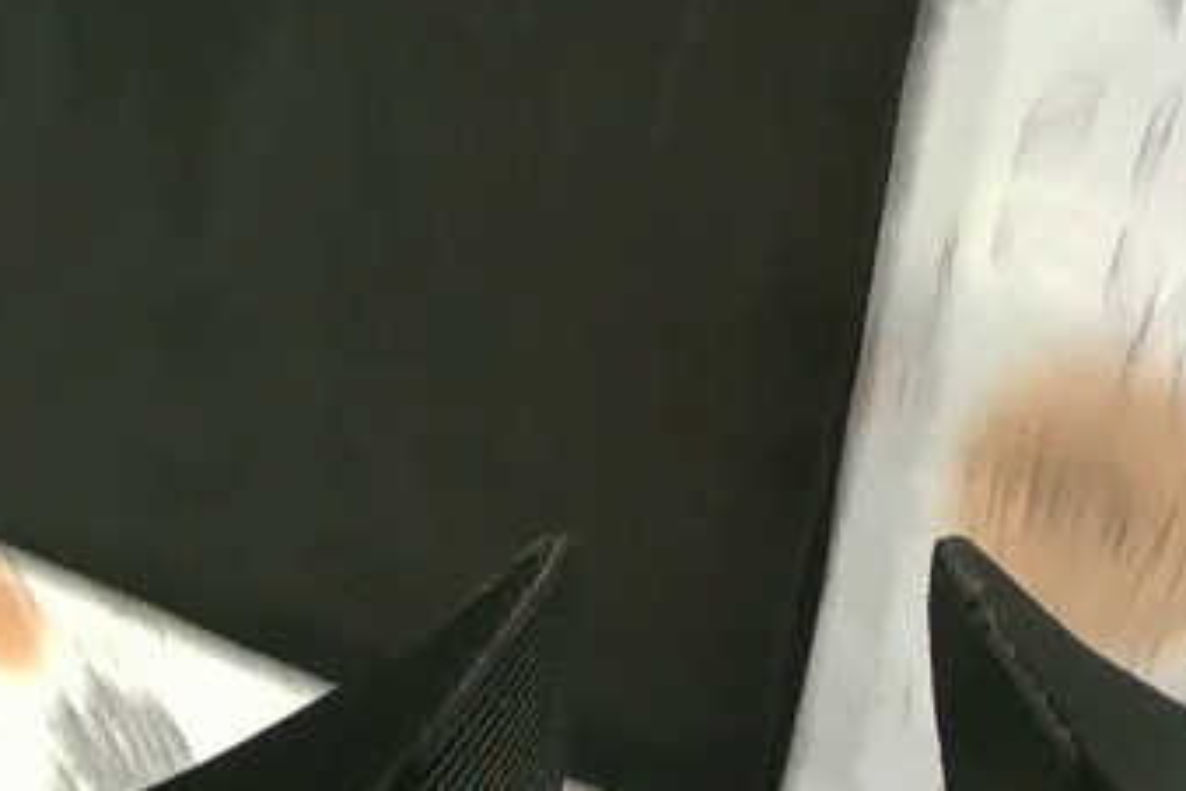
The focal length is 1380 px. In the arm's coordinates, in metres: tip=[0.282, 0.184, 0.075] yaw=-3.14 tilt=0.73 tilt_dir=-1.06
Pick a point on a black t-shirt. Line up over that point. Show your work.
Black t-shirt: at (344, 64)
Going straight down, the gripper lands at: (930, 423)
Gap right in the picture: about -0.104 m
Gap up in the picture: about 0.051 m
Picture right, in the arm's axes = (cos(yaw), sin(yaw)) = (cos(-3.14), sin(-3.14)) = (-1.000, -0.002)
Picture up, in the arm's axes = (-sin(yaw), cos(yaw)) = (0.002, -1.000)
Move = gap right * picture right + gap up * picture up = -0.104 * (-1.000, -0.002) + 0.051 * (0.002, -1.000) = (0.104, -0.051) m
Goal = tip + move = (0.282, 0.184) + (0.104, -0.051) = (0.386, 0.133) m
Length of the move = sqrt(0.104^2 + (-0.051)^2) = 0.116 m
Lined up before moving (within 0.02 m)? 0.116 >= 0.02, so no
